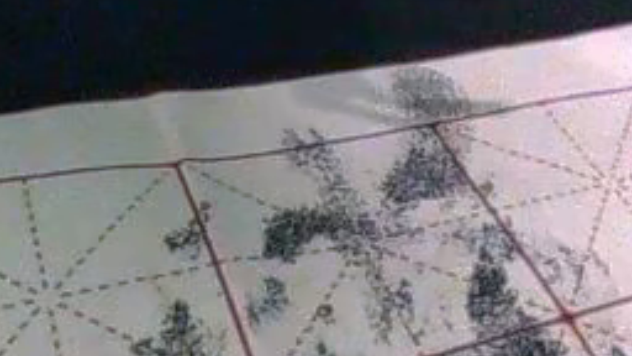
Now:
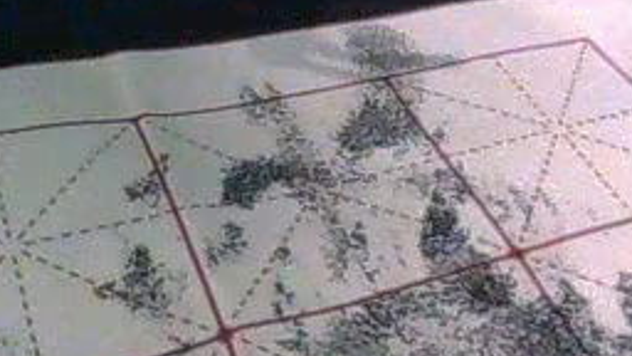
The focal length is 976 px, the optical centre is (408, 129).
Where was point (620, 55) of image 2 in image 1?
out of view
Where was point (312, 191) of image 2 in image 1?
[356, 245]
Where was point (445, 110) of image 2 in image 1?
[493, 160]
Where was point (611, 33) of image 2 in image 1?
out of view
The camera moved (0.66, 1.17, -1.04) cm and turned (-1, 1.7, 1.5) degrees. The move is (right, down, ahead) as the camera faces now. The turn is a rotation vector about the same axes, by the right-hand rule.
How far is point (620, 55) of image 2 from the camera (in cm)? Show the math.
Same point in image 1: out of view, so can't triangulate
Depth ≈ 41.3 cm
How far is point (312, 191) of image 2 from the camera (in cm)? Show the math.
Same point in image 1: (356, 245)
Lens distortion: small
Corrected for the turn = (356, 245) rotated by (1, -1.7, -1.5) degrees = (330, 230)
Disparity in y = 230 - 191 = 39 px
Pixels from centre = 230 - 129 = 101 px
Depth = (focal length × move down - pixels from centre × move ahead) / disparity = (976 × 1.17 - 101 × (-1.04)) / 39 = (1141.92 - (-105.04)) / 39 = 1246.96 / 39 = 32.0 cm
